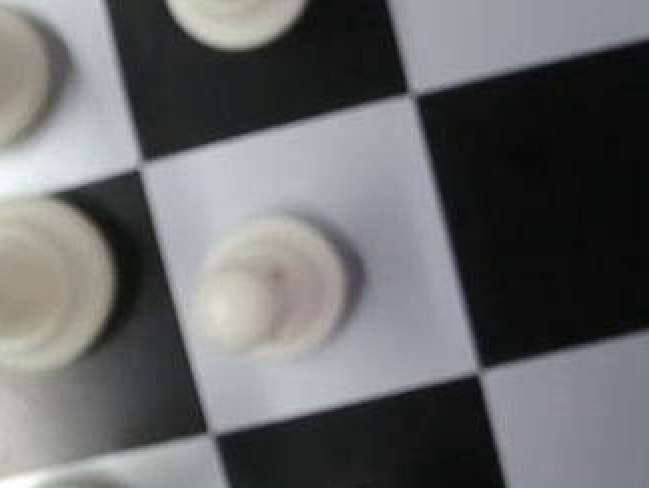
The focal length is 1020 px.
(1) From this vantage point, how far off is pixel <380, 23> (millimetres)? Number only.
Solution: 111
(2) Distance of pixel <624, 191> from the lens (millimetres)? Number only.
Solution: 108
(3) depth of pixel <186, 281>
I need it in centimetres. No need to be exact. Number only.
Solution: 12
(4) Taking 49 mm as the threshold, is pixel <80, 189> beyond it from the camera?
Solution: Yes
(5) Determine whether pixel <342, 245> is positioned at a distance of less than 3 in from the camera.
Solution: No
